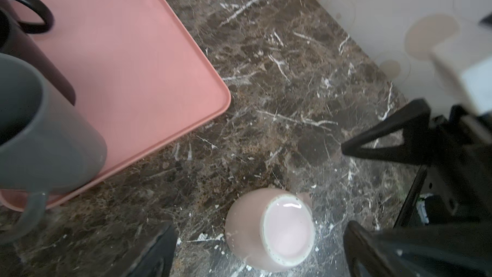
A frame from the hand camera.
After turning the image 90 degrees counterclockwise, is the grey mug at [53, 150] below or above the pink mug at [269, 226]? -> Below
Which side of the grey mug at [53, 150], left or right as the camera sees it, would you poke so that it slides farther from the pink mug at [269, 226]? -> Right
